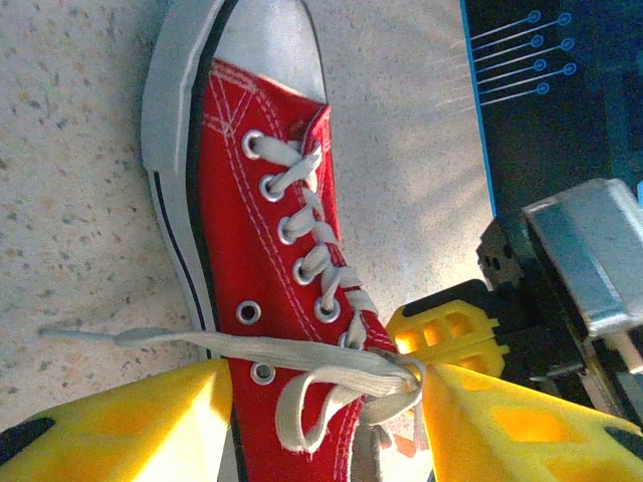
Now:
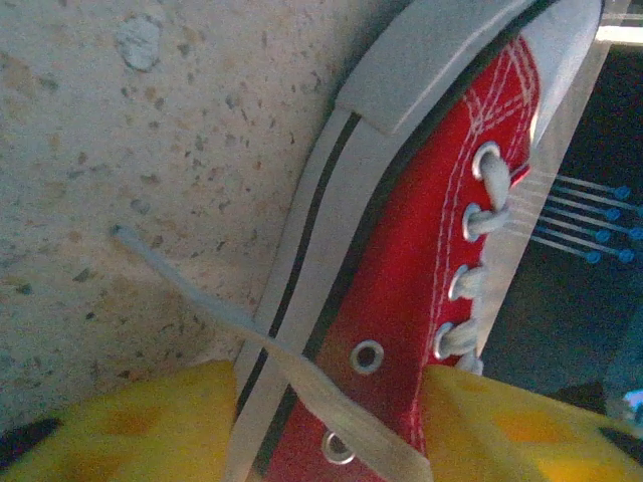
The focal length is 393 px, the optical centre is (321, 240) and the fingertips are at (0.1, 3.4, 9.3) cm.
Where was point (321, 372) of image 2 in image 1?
[228, 334]
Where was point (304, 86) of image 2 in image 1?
[116, 173]
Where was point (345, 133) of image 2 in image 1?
[157, 186]
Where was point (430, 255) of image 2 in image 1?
[250, 228]
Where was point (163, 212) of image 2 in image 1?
[69, 305]
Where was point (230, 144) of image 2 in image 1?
[86, 241]
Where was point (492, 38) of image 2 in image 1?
[196, 74]
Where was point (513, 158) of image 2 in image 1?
[280, 124]
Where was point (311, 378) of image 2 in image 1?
[223, 338]
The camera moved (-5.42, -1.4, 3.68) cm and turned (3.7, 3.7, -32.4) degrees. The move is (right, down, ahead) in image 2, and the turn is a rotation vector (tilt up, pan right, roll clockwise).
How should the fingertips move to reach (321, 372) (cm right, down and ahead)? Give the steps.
Same point in image 1: (228, 334)
Lens distortion: small
Corrected for the turn = (228, 334) rotated by (-3.7, -3.7, 32.4) degrees = (156, 288)
Parallax in x = 156 - 321 = -165 px
Pixels from centre = 156 - 321 = -165 px
Depth = (focal length × move right - pixels from centre × move ahead) / parallax = (393 × (-5.42) - (-165) × 3.68) / (-165) = (-2130.06 - (-607.2)) / (-165) = -1522.86 / (-165) = 9.2 cm
Right of the camera = (x - centre x) × depth / focal length = (321 - 321) × 9.2 / 393 = 0.0 cm
Down from the camera = (y - centre y) × depth / focal length = (372 - 240) × 9.2 / 393 = 3.1 cm
From the fingertips = (right, down, depth) - fingertips = (0.0, 3.1, 9.2) - (0.1, 3.4, 9.3) = (-0.1, -0.3, -0.1) cm
Between the fingers? yes
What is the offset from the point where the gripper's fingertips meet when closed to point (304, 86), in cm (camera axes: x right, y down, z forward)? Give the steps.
Same point in image 1: (116, 173)
Lens distortion: small
Corrected for the turn = (116, 173) rotated by (-3.7, -3.7, 32.4) degrees = (151, 88)
Parallax in x = 151 - 304 = -153 px
Pixels from centre = 151 - 321 = -170 px
Depth = (focal length × move right - pixels from centre × move ahead) / parallax = (393 × (-5.42) - (-170) × 3.68) / (-153) = (-2130.06 - (-625.6)) / (-153) = -1504.46 / (-153) = 9.8 cm
Right of the camera = (x - centre x) × depth / focal length = (304 - 321) × 9.8 / 393 = -0.4 cm
Down from the camera = (y - centre y) × depth / focal length = (86 - 240) × 9.8 / 393 = -3.8 cm
From the fingertips = (right, down, depth) - fingertips = (-0.4, -3.8, 9.8) - (0.1, 3.4, 9.3) = (-0.5, -7.2, 0.5) cm
Between the fingers? no
